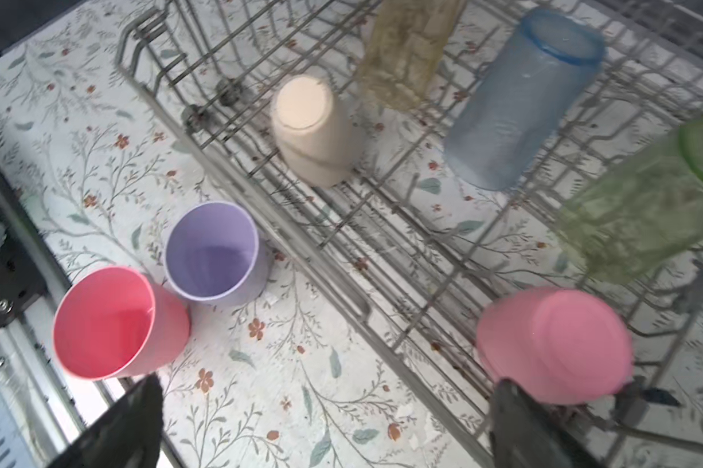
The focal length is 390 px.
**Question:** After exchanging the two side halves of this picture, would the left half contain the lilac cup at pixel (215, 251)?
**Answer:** no

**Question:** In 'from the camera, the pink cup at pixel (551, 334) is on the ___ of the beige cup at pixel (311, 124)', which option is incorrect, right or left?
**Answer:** left

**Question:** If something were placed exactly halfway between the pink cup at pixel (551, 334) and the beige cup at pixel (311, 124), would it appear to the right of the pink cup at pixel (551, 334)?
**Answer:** no

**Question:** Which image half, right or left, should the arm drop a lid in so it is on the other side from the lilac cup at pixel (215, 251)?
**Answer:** right

